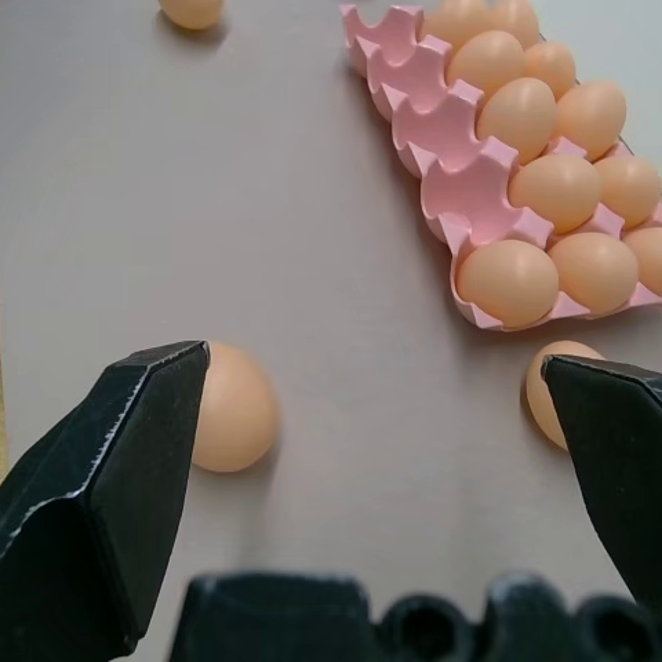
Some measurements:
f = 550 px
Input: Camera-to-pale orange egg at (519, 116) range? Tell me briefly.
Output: Around 282 millimetres.
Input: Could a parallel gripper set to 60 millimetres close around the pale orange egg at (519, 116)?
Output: yes
